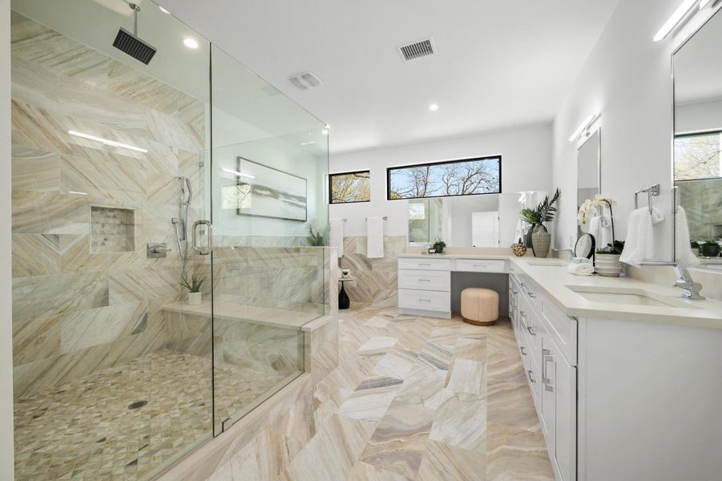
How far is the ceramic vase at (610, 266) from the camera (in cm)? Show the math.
Edges: (594, 265), (623, 265)
Physical span ≈ 18.7 cm
Span in pixels = 623 − 594 = 29 px
Focal length ≈ 290 px
Depth = focal length × physical span ÷ span in pixels = 290 × 18.7 ÷ 29 = 187.0 cm
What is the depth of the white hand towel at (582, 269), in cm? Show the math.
Edges: (567, 269), (593, 269)
Physical span ≈ 18.0 cm
Span in pixels = 593 − 567 = 26 px
Depth = focal length × physical span ÷ span in pixels = 290 × 18.0 ÷ 26 = 200.8 cm
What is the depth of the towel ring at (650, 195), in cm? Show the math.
Edges: (634, 194), (660, 194)
Physical span ≈ 13.6 cm
Span in pixels = 660 − 634 = 26 px
Depth = focal length × physical span ÷ span in pixels = 290 × 13.6 ÷ 26 = 151.7 cm
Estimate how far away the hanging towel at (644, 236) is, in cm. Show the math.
Edges: (648, 207), (634, 265)
Physical span ≈ 31.4 cm
Span in pixels = √((648 − 634)² + (265 − 207)²) = 60 px
Depth = focal length × physical span ÷ span in pixels = 290 × 31.4 ÷ 60 = 151.8 cm
